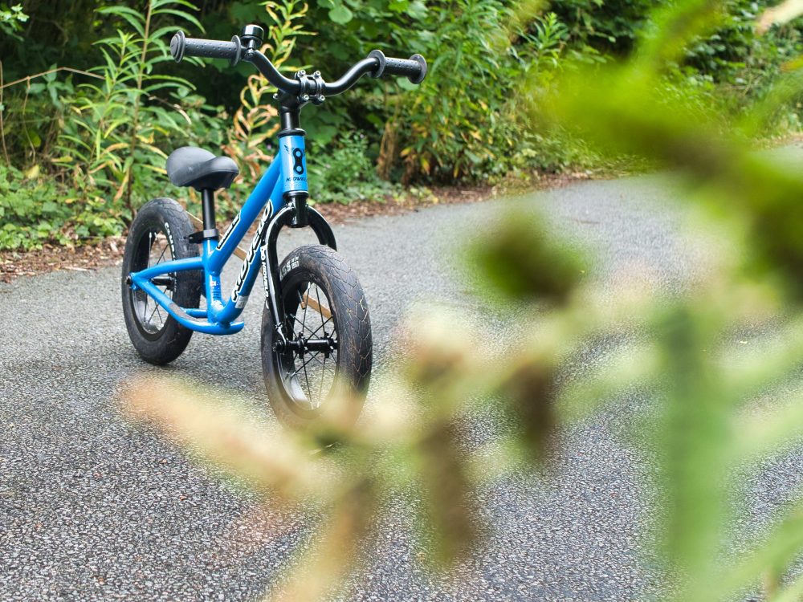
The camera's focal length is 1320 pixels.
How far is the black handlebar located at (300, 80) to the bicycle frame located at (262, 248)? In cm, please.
32.7 cm.

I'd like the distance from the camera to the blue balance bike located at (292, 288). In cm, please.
240.5 cm.

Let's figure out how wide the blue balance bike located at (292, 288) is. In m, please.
0.383 m.

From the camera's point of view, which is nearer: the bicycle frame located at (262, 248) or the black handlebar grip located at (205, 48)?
The black handlebar grip.

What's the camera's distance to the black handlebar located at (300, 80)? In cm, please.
228.7 cm.

